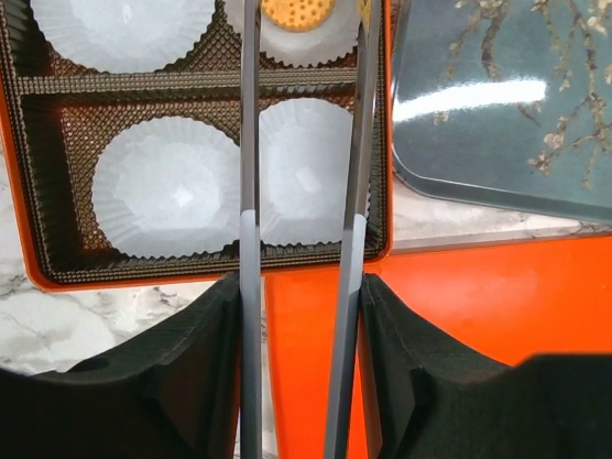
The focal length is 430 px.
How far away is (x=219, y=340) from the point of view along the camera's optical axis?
0.337 ft

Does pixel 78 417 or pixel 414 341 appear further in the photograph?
pixel 414 341

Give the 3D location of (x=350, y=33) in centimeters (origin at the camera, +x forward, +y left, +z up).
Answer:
(25.4, -2.7, 11.7)

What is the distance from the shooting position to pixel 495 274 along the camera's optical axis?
1.040 feet

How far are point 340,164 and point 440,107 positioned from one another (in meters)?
0.08

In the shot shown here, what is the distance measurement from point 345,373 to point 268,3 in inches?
8.51

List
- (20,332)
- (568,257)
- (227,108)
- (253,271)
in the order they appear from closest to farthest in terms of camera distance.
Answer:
1. (253,271)
2. (227,108)
3. (20,332)
4. (568,257)

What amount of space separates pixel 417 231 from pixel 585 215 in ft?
0.41

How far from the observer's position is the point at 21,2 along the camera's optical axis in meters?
0.23

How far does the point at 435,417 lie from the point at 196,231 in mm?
246

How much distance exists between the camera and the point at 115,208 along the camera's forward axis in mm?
270

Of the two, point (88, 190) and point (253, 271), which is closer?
point (253, 271)

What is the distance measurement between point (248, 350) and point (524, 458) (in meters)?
0.11

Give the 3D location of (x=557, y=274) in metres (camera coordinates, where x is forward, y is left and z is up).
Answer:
(0.322, -0.193, -0.035)

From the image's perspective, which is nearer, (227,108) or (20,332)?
(227,108)

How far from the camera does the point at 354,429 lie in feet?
1.09

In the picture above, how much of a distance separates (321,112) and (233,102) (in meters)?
0.06

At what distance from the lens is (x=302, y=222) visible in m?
0.29

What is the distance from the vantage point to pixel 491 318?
324 mm

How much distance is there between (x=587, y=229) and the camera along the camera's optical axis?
1.042 ft

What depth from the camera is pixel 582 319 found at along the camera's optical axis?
33.2 cm

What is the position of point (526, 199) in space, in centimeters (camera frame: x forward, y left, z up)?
(30.4, -16.0, 2.1)

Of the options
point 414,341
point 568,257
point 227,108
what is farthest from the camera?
point 568,257
